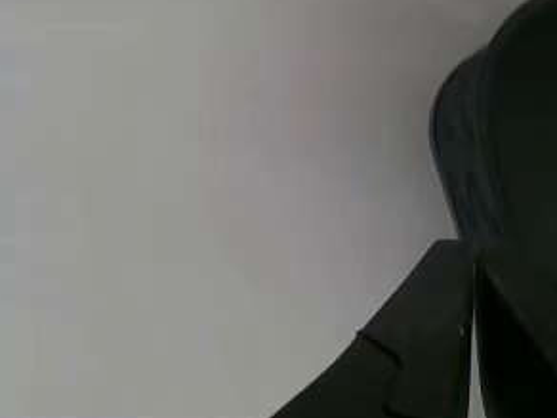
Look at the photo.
the surface at (x=56, y=342) / the surface at (x=54, y=81) distance (cm): 7.3
distance from camera to the surface at (x=56, y=342) (cm): 22.4
the surface at (x=187, y=241) distance from the surface at (x=302, y=39) (cm): 6.8
the surface at (x=544, y=140) range from camera (cm): 22.1
